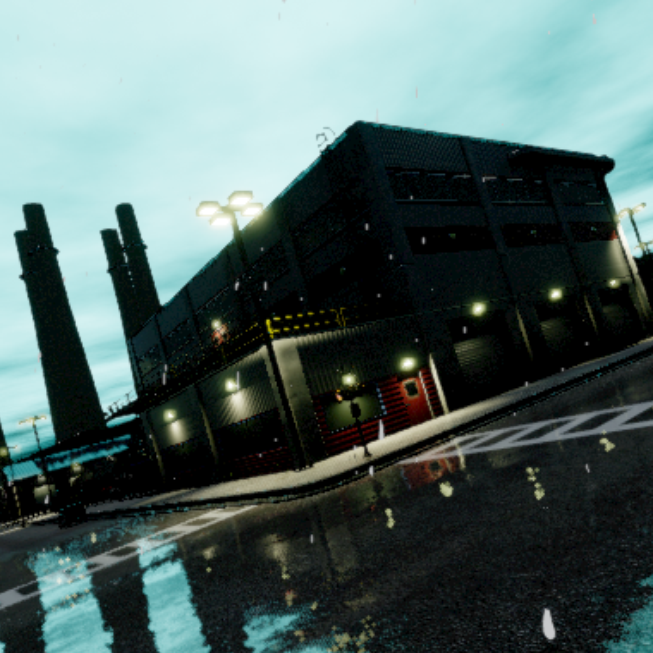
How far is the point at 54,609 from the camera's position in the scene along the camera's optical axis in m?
10.3

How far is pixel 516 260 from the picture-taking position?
32.1 m

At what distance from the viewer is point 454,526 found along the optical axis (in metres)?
7.14

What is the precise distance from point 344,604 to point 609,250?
40572mm

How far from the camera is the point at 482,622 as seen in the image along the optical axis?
165 inches

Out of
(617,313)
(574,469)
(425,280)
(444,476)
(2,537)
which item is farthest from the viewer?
(2,537)

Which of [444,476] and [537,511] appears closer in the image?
[537,511]

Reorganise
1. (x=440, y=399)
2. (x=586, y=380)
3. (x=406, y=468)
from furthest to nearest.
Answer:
(x=440, y=399) → (x=586, y=380) → (x=406, y=468)

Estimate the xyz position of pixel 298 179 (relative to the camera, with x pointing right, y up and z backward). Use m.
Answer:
(-1.45, 8.40, -32.03)

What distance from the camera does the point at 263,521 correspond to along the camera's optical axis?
1265cm

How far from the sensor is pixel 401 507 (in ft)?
30.8

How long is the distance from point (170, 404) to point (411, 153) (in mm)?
18847

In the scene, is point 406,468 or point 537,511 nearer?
point 537,511

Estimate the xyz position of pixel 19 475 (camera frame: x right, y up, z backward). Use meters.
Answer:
(-43.71, -21.52, -83.49)

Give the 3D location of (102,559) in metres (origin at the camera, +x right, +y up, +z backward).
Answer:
(-5.81, -6.13, -14.93)

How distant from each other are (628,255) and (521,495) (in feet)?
130

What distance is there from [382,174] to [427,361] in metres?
9.54

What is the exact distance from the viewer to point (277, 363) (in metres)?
20.0

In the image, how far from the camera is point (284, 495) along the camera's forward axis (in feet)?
51.0

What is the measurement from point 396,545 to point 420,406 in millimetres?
17878

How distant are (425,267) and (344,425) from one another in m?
9.71

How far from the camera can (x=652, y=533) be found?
477cm
